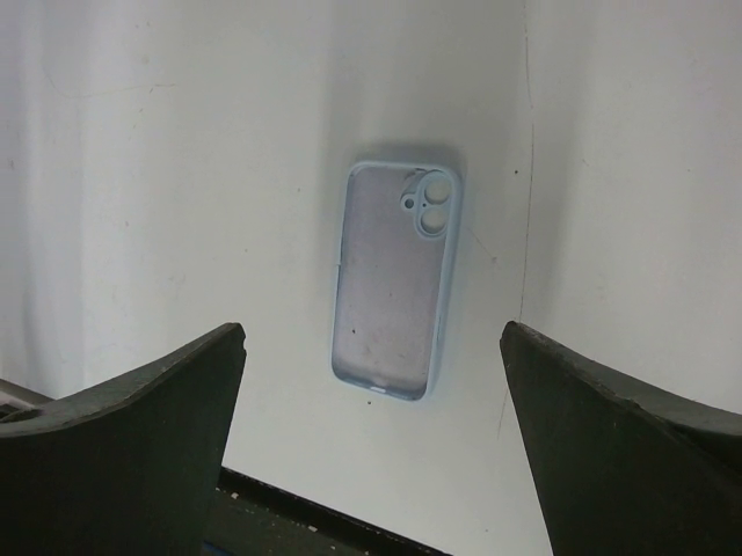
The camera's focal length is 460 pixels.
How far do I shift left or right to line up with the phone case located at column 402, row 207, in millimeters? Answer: right 18 mm
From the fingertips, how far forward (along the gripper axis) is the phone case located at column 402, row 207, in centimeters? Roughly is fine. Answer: 14 cm
